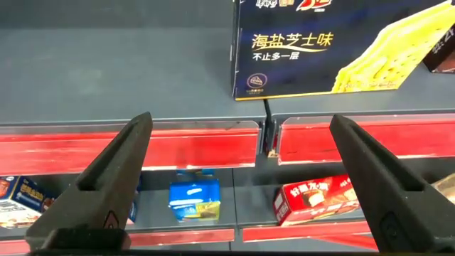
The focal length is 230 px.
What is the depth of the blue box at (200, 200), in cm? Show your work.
Physical size: about 9.3 cm
Edges: (168, 202), (219, 199)
Size in the image = sqrt((219 - 168)^2 + (202 - 199)^2) = 51 px
Distance from the camera = focal length * physical size / size in the image = 230 * 9.3 / 51 = 41.9 cm
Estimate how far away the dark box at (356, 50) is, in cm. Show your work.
Physical size: about 15.6 cm
Edges: (232, 50), (429, 50)
Size in the image = 429 - 232 = 197 px
Distance from the camera = focal length * physical size / size in the image = 230 * 15.6 / 197 = 18.2 cm
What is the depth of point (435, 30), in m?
0.169
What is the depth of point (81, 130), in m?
0.196
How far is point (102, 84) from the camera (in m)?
0.221
